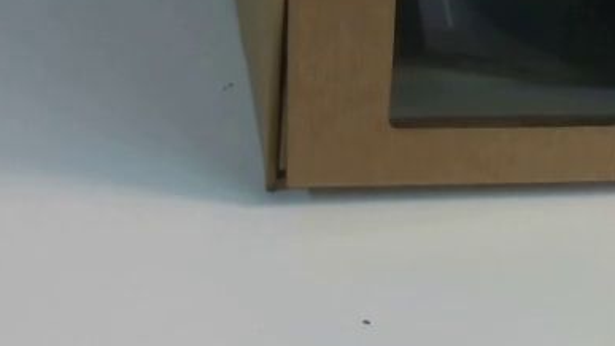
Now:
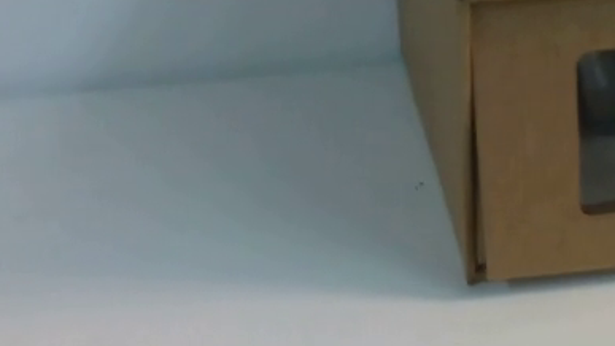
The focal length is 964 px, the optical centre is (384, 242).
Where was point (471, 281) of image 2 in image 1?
[270, 188]
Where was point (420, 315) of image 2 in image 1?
[213, 218]
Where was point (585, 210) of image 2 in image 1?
[393, 123]
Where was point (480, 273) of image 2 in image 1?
[281, 180]
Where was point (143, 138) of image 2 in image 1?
out of view
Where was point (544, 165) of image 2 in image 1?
[355, 72]
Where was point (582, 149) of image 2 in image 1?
[396, 60]
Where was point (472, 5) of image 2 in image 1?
out of view
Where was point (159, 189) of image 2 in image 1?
out of view
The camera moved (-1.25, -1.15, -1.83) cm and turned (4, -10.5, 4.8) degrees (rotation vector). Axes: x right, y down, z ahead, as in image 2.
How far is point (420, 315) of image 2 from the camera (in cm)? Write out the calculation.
In image 1: (213, 218)
Lens distortion: small
With the camera's turn undone = (213, 218) rotated by (-4, 10.5, -4.8) degrees = (393, 292)
Parallax in x = 393 - 420 = -27 px
Pixels from centre = 393 - 384 = 9 px
Depth = (focal length * move right - pixels from centre * move ahead) / parallax = (964 * (-1.25) - 9 * (-1.83)) / (-27) = (-1205 - (-16.47)) / (-27) = -1188.53 / (-27) = 44.0 cm
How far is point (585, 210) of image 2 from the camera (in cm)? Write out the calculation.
In image 1: (393, 123)
Lens distortion: small
With the camera's turn undone = (393, 123) rotated by (-4, 10.5, -4.8) degrees = (564, 182)
Parallax in y = 182 - 210 = -28 px
Pixels from centre = 182 - 242 = -60 px
Depth = (focal length * move down - pixels from centre * move ahead) / parallax = (964 * (-1.15) - (-60) * (-1.83)) / (-28) = (-1108.6 - 109.8) / (-28) = -1218.4 / (-28) = 43.5 cm
